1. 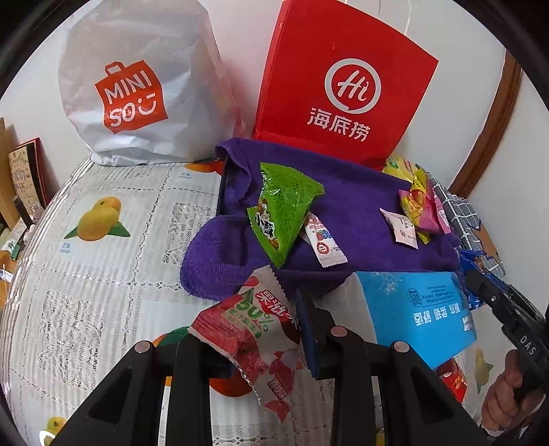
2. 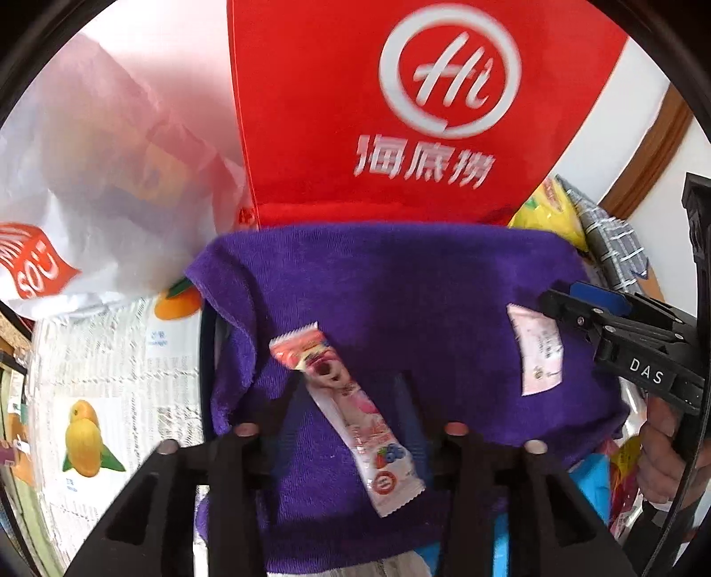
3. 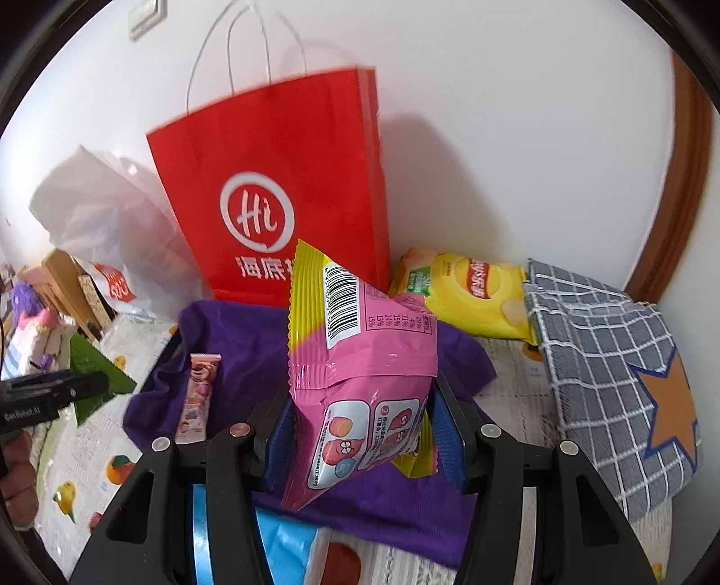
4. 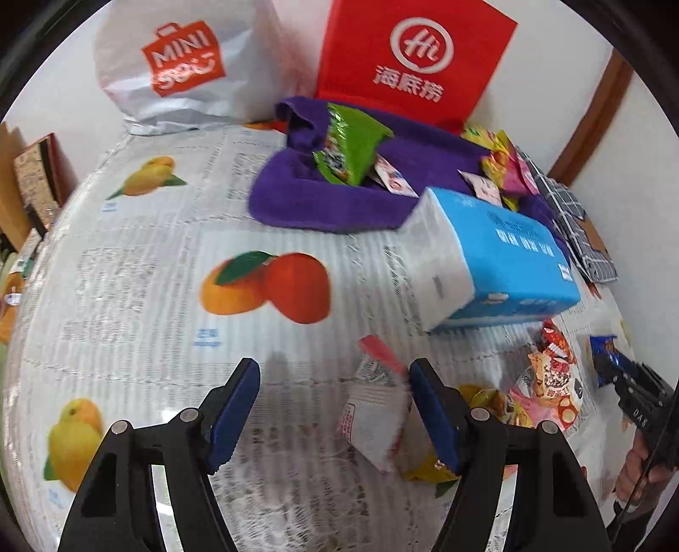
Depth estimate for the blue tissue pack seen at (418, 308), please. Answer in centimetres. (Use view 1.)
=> Roughly 11.8 centimeters.
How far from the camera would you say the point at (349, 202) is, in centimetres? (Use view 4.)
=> Looks like 17.0 centimeters.
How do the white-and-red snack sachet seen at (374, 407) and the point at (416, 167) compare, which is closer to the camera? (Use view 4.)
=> The white-and-red snack sachet seen at (374, 407), by the look of it.
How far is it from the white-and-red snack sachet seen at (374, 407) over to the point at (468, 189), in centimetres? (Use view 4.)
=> It comes to 29.3 centimeters.
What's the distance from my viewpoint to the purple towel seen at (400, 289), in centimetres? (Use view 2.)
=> I'd say 20.3 centimeters.
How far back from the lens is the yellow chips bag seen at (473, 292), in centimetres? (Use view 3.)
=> Estimated at 30.1 centimeters.
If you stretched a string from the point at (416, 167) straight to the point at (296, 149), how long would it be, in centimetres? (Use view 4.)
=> roughly 15.3 centimeters
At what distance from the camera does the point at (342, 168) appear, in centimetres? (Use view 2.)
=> Roughly 15.1 centimeters from the viewpoint.
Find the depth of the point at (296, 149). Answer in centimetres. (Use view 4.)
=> It's 20.3 centimeters away.
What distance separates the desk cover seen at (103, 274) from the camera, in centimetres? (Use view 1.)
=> 14.0 centimeters, roughly.
